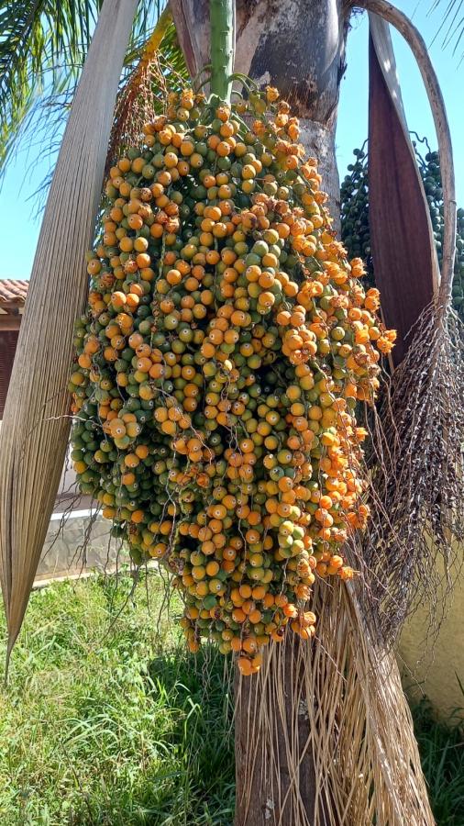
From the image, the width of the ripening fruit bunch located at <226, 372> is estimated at 0.48 m.
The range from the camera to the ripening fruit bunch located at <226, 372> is 1.33 m.
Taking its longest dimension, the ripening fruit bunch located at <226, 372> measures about 0.86 m.
